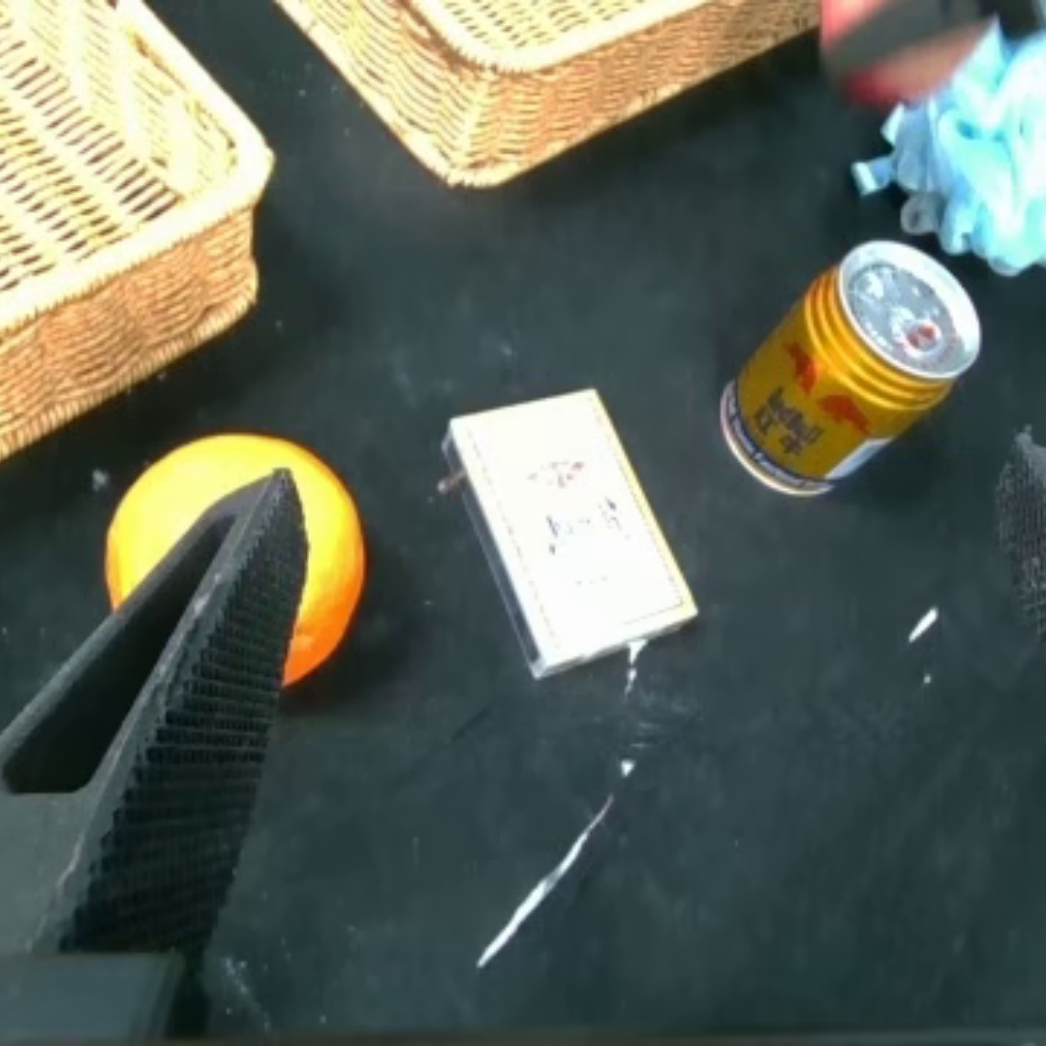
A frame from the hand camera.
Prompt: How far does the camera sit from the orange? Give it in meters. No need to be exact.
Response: 0.26m

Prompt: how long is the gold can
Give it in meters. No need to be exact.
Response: 0.11m

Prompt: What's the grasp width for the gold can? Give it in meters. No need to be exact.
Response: 0.06m

